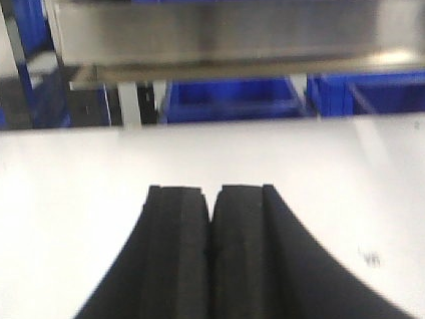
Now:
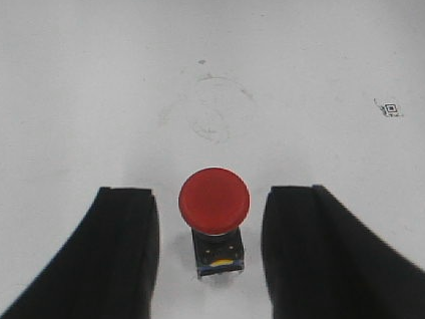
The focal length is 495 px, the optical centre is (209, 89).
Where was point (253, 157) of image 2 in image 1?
hidden
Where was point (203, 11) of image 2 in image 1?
[210, 175]
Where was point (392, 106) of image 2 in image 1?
[375, 258]
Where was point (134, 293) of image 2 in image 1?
on the gripper
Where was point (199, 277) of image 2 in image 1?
out of view
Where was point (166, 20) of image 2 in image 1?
[178, 183]
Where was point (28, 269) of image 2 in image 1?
out of view
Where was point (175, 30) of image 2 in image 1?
hidden
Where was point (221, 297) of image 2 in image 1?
out of view
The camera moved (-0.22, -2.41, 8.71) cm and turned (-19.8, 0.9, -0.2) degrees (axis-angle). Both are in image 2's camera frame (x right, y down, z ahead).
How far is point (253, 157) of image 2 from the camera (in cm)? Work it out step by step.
Same point in image 1: hidden, so can't triangulate
Estimated depth ≈ 37.4 cm
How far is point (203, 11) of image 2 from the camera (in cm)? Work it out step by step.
Same point in image 1: (210, 175)
Lens distortion: small
Without the rotation = (210, 175) rotated by (19.8, -0.9, 0.2) degrees = (202, 2)
Parallax in y = 2 - 11 = -9 px, too small to triangulate
Estimated depth ≈ 47.3 cm
